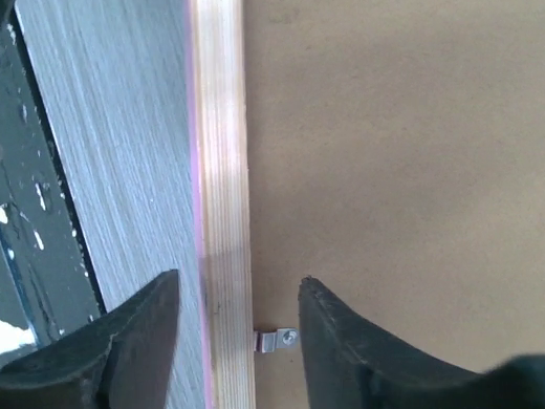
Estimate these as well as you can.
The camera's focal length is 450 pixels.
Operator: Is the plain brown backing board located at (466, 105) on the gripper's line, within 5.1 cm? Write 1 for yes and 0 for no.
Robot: 0
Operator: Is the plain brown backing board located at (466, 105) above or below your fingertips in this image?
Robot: above
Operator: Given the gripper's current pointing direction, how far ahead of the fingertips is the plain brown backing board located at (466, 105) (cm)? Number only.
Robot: 12.9
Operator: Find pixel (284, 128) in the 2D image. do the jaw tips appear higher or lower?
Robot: lower
